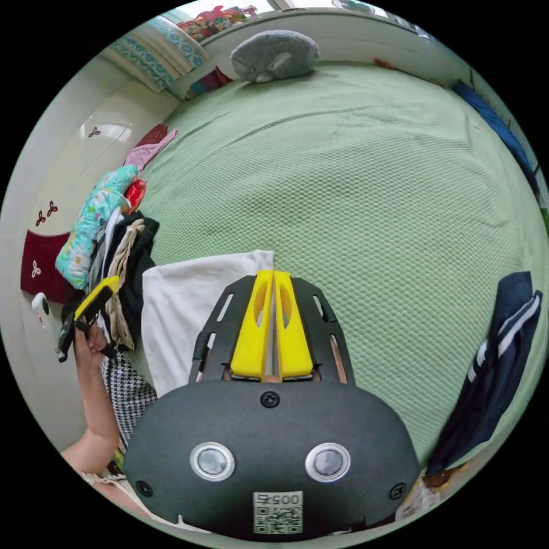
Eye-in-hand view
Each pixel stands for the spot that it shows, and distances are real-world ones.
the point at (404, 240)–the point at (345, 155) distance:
6 inches
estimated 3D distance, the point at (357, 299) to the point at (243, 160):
13 inches
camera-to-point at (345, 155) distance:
8 inches
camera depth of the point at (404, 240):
6 inches
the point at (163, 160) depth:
18 inches
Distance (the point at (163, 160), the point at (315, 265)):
30 inches
